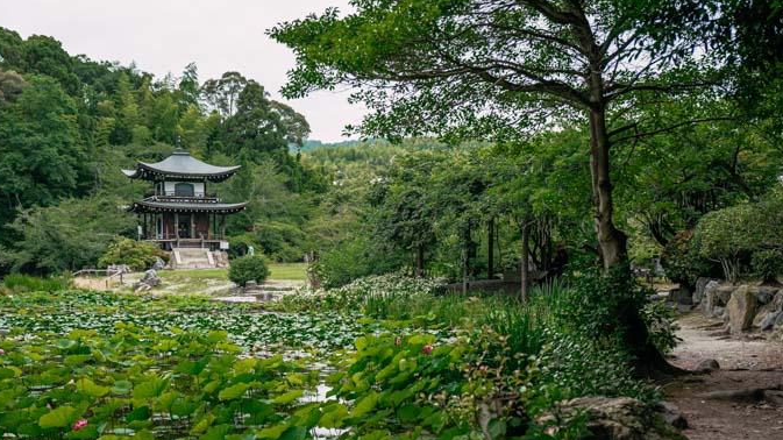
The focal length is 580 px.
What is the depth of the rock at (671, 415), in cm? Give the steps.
Edge pixels: (657, 402), (687, 429)
Physical span ≈ 26.3 cm
Apparent span = sqrt((687 - 657)^2 + (429 - 402)^2) = 40 px
Depth = focal length * physical span / apparent span = 580 * 26.3 / 40 = 381.4 cm
